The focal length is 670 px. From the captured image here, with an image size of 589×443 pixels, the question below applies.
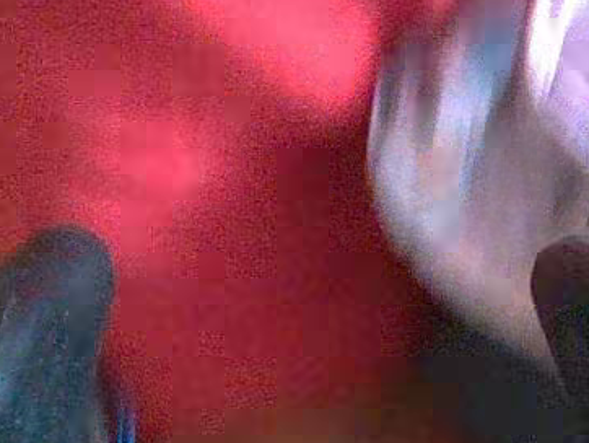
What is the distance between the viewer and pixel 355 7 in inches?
10.81

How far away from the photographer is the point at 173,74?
25.4cm

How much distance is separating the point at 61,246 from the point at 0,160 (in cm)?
21.0

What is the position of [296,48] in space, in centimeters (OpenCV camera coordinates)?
(0.0, -7.3, 27.5)

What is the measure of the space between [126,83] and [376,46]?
135 millimetres

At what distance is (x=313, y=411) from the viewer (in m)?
0.771

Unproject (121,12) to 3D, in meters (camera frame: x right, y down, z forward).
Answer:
(-0.059, -0.071, 0.218)

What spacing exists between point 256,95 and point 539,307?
205 mm

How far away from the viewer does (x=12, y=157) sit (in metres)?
0.272

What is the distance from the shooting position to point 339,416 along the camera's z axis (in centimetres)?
79.6

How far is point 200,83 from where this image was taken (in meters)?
0.265

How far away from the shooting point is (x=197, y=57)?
25.0 centimetres

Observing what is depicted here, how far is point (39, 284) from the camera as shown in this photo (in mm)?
77

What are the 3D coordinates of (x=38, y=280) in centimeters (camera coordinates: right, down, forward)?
(-3.1, 0.7, 7.8)

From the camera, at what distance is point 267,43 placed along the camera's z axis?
26.1 cm

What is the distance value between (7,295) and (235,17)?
7.35 inches

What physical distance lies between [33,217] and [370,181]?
7.37 inches

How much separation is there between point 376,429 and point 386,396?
42 mm
